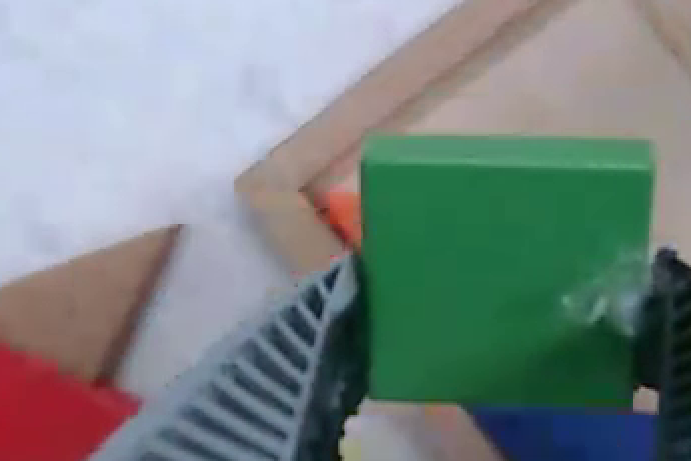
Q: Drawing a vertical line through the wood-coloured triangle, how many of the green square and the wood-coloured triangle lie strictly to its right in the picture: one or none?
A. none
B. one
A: B
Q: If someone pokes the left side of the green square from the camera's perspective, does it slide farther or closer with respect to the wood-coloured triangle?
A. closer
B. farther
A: B
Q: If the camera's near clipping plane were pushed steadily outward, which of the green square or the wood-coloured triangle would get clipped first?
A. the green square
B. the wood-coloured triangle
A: A
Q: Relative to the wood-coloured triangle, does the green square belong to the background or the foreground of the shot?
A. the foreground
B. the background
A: A
